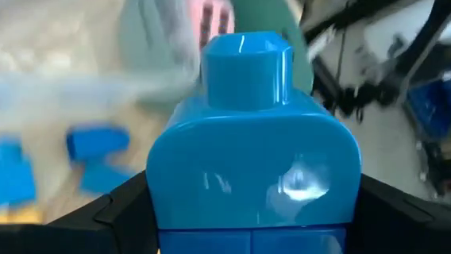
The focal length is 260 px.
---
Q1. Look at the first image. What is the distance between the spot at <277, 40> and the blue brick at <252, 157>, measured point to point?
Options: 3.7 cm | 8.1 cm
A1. 3.7 cm

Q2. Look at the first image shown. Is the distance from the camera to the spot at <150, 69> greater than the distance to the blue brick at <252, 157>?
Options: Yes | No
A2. Yes

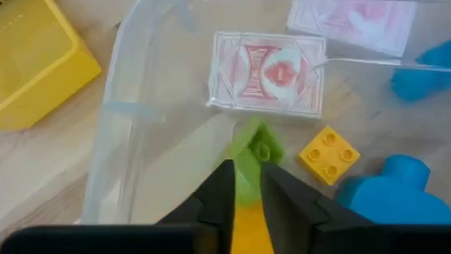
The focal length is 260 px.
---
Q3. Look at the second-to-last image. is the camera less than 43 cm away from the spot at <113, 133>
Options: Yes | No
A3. Yes

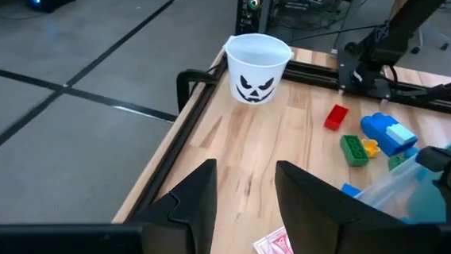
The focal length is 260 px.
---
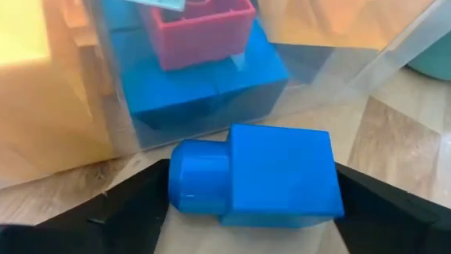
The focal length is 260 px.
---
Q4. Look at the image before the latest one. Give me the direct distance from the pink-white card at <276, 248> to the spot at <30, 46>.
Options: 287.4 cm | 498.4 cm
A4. 287.4 cm

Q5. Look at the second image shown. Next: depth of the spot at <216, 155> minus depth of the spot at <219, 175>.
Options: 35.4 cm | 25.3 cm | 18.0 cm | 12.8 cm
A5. 12.8 cm

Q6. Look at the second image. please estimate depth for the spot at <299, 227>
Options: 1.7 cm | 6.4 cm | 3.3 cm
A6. 6.4 cm

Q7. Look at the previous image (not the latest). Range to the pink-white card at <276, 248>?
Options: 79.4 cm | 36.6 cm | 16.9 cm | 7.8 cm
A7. 36.6 cm

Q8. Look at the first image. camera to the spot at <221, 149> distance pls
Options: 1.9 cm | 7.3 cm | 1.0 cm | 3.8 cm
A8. 7.3 cm

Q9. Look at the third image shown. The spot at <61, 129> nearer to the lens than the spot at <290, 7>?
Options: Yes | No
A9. Yes

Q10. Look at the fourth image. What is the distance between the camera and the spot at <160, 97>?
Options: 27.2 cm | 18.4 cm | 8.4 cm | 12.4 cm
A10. 8.4 cm

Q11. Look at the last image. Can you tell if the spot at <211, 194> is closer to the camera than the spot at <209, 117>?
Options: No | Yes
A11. Yes

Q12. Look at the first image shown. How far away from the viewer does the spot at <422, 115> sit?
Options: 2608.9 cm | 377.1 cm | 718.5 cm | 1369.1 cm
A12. 377.1 cm

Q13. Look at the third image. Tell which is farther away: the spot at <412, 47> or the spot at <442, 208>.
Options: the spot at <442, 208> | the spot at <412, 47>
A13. the spot at <412, 47>

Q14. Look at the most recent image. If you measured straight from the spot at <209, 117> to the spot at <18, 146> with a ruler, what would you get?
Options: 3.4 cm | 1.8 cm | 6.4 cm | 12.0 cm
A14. 6.4 cm

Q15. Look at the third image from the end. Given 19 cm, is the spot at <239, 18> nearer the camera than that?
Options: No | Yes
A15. No

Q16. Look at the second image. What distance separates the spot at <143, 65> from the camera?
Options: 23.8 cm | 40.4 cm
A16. 23.8 cm

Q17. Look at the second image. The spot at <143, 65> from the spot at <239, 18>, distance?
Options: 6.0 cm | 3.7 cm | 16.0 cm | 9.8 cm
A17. 9.8 cm

